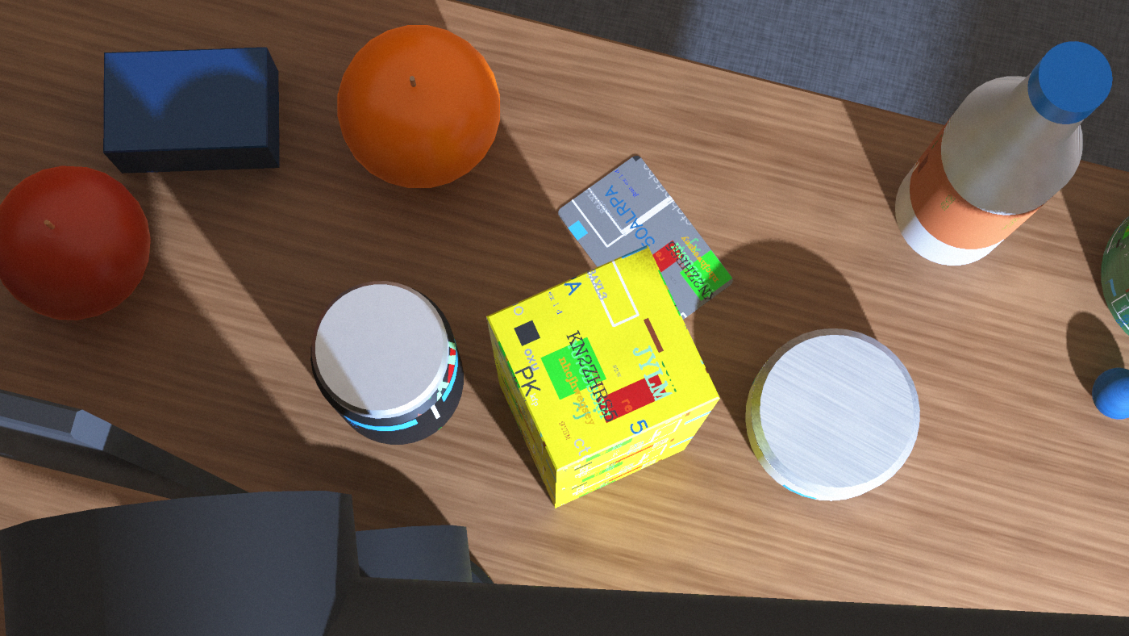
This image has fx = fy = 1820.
Operator: Camera distance of the block at x=191, y=110? Tell me briefly.
Robot: The camera is separated from the block at x=191, y=110 by 926mm.
Operator: Camera distance of the box at x=601, y=375? Tell me briefly.
Robot: The camera is separated from the box at x=601, y=375 by 741mm.
Operator: Camera distance of the jar at x=387, y=362? Tell me briefly.
Robot: The camera is separated from the jar at x=387, y=362 by 838mm.
Operator: Camera distance of the bottle at x=1001, y=156? Tell me briefly.
Robot: The camera is separated from the bottle at x=1001, y=156 by 799mm.
Operator: Camera distance of the point at x=679, y=276? Tell me briefly.
Robot: The camera is separated from the point at x=679, y=276 by 956mm.
Operator: Camera distance of the point at x=970, y=159? Tell me briefly.
Robot: The camera is separated from the point at x=970, y=159 by 817mm.
Operator: How far off is the point at x=116, y=225 from whoever took this picture? Tell me briefly.
Robot: The camera is separated from the point at x=116, y=225 by 896mm.
